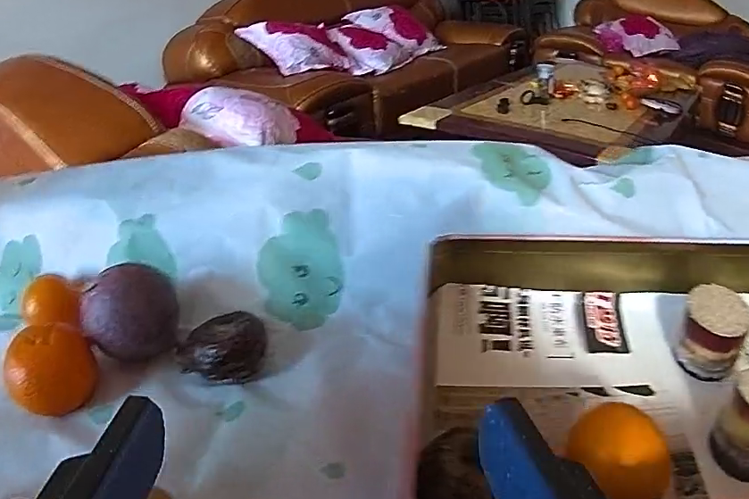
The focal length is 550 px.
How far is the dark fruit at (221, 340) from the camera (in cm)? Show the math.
True size ≈ 3.1 cm
Opposite edges: (221, 315), (221, 383)
Size in pixels = 383 - 315 = 68 px
Distance from the camera = focal length · true size / size in pixels = 550 · 3.1 / 68 = 25.1 cm
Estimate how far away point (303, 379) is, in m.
0.234
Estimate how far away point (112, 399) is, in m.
0.235
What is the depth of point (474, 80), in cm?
281.5
